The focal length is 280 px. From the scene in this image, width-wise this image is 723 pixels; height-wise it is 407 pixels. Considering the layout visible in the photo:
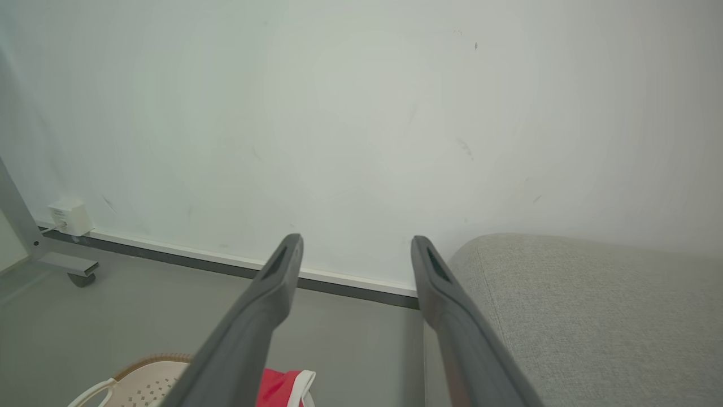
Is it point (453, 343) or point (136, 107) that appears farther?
point (136, 107)

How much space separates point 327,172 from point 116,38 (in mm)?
499

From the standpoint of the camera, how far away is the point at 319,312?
705 millimetres

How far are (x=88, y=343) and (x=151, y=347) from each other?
0.144m

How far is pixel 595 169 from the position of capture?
19.03 inches

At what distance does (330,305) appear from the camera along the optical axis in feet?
2.375

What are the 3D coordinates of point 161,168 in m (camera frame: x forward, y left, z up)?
(0.660, 0.479, 0.139)

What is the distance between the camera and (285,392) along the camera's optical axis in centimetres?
36.6

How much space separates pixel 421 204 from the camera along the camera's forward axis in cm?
58.3

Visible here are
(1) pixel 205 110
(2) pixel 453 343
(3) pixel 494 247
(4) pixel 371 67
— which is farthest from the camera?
(1) pixel 205 110

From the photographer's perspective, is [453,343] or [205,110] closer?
[453,343]

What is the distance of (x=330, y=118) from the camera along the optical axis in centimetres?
52.9

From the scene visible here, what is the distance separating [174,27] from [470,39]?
533mm

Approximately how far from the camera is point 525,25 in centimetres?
40.3

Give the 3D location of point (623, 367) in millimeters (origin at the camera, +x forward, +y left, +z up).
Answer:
(225, -233, -125)

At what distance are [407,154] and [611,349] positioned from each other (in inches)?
16.30

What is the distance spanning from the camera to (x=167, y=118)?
59.2 cm

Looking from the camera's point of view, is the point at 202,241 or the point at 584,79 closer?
the point at 584,79

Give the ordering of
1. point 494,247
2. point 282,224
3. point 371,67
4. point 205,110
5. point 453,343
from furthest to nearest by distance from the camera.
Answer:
point 282,224 → point 205,110 → point 371,67 → point 494,247 → point 453,343

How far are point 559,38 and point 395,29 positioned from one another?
0.837 ft

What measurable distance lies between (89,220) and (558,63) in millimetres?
1211

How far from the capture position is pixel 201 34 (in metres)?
0.494

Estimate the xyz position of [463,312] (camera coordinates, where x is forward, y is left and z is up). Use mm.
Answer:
(74, -28, -23)
